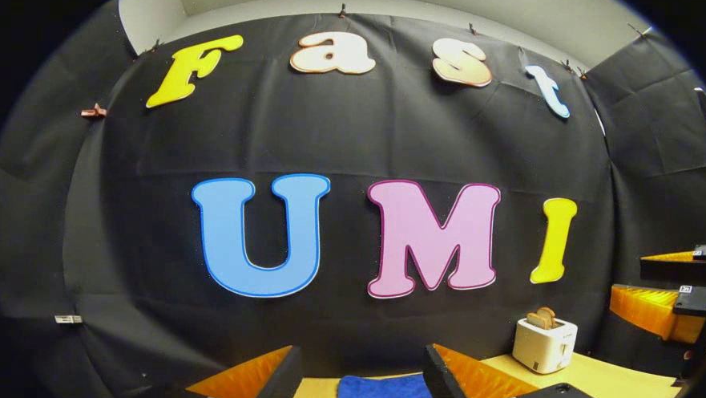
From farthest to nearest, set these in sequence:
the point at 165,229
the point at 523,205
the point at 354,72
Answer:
the point at 354,72 → the point at 523,205 → the point at 165,229

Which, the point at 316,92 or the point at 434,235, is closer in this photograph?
the point at 434,235

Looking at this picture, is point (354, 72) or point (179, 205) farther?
point (354, 72)

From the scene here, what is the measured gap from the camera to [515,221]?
581 millimetres

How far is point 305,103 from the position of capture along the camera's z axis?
24.03 inches

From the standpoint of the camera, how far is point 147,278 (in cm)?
48.9

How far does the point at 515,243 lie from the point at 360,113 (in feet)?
1.84

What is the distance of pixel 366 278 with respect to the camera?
55.8 centimetres

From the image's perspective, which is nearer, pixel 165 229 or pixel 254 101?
pixel 165 229

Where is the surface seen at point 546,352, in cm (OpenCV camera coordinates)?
(51.3, 43.3, 39.9)

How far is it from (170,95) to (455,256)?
960 mm

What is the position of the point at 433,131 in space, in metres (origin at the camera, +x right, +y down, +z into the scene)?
(0.204, -0.203, 0.614)

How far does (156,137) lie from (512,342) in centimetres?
127.4

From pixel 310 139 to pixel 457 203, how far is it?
0.39m

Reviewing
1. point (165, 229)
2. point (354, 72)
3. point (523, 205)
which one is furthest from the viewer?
point (354, 72)

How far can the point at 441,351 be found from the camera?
117 millimetres

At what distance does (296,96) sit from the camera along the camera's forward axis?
613 mm

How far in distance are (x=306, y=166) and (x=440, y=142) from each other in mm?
338

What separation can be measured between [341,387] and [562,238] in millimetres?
816

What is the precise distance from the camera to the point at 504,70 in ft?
2.21

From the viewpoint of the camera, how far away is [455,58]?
0.67 m

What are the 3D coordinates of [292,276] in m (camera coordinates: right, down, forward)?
(-0.140, 0.196, 0.538)

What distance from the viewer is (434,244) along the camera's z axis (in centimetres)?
56.7
